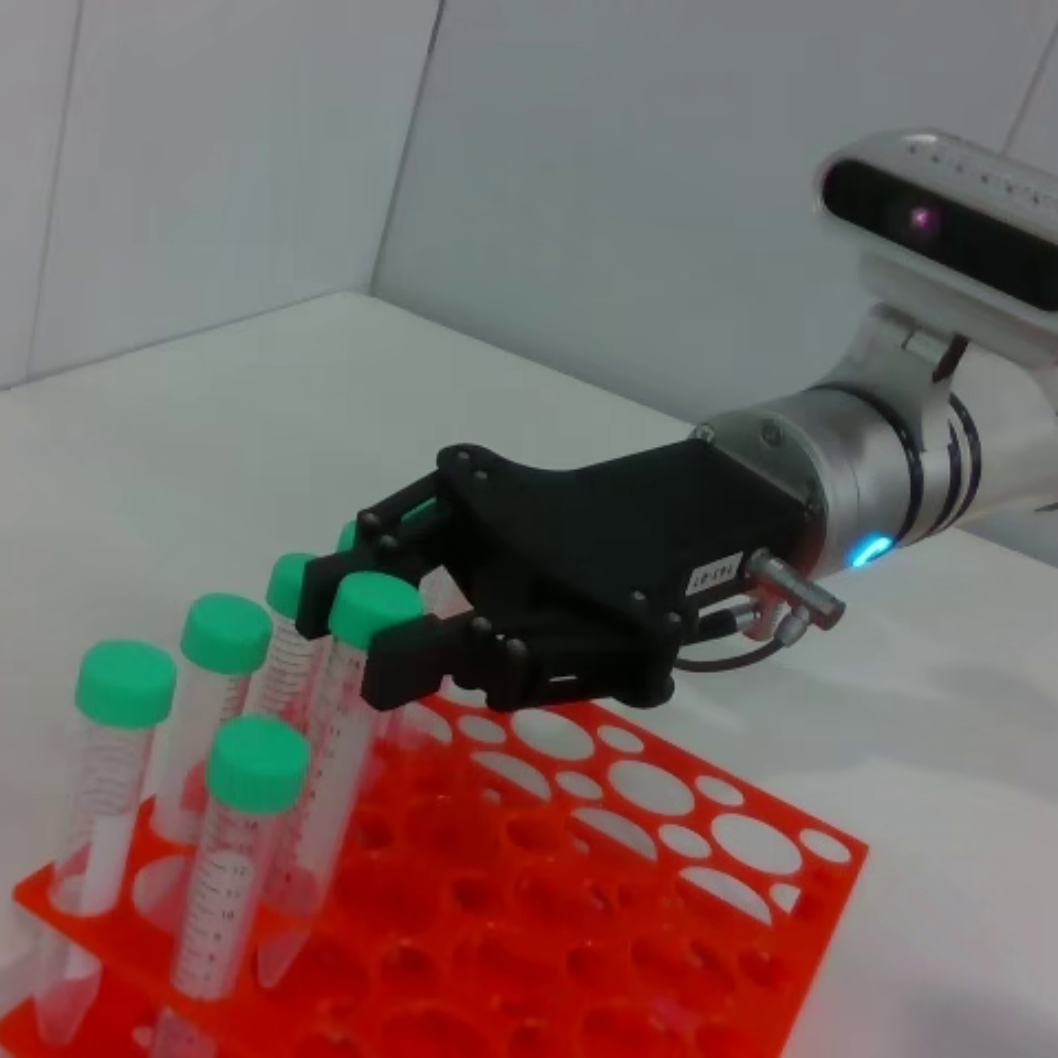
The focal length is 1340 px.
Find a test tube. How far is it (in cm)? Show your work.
Location: (228, 629)
Edges: (168, 837), (237, 596)
Span in the image = √((237 − 168)² + (837 − 596)²) = 251 px
Physical span ≈ 6.1 cm
Distance from the camera = focal length × physical span ÷ span in the image = 1340 × 6.1 ÷ 251 = 32.6 cm
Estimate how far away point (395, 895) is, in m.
0.350
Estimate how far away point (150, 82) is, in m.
0.668
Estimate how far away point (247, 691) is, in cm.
32.0
